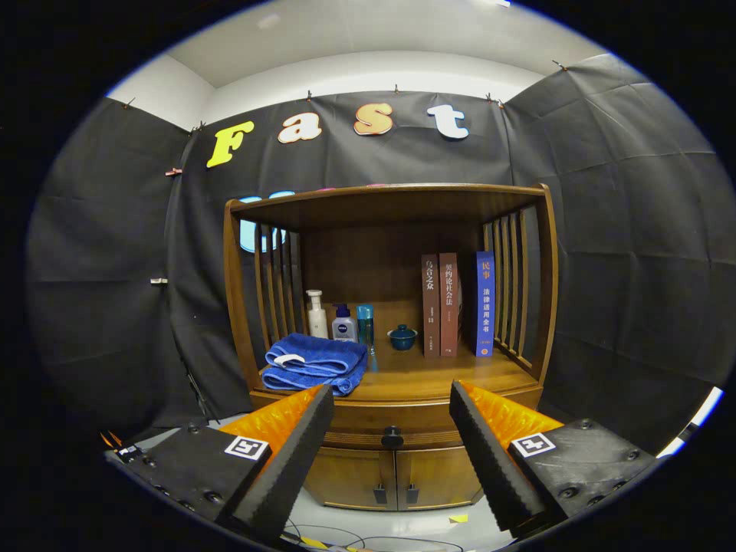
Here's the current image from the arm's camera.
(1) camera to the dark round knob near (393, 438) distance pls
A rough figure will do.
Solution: It's about 31 cm away.
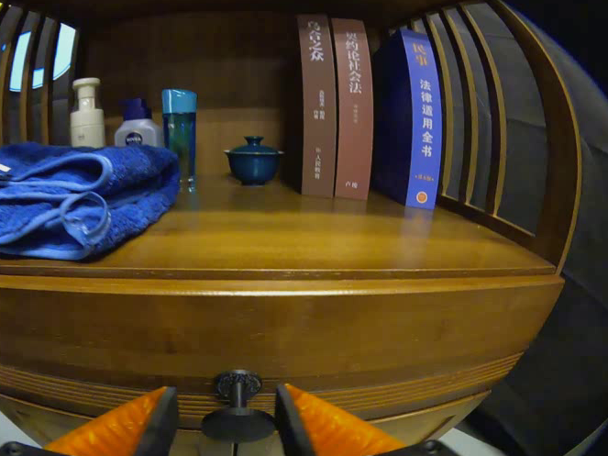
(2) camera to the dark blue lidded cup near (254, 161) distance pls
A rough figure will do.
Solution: It's about 34 cm away.
